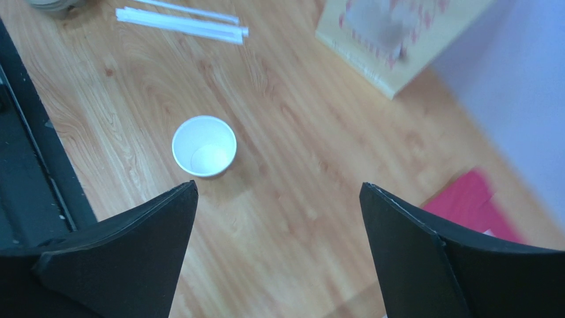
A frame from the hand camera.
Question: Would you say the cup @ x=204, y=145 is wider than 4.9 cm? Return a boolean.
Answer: True

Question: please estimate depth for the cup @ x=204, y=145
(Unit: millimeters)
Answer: 430

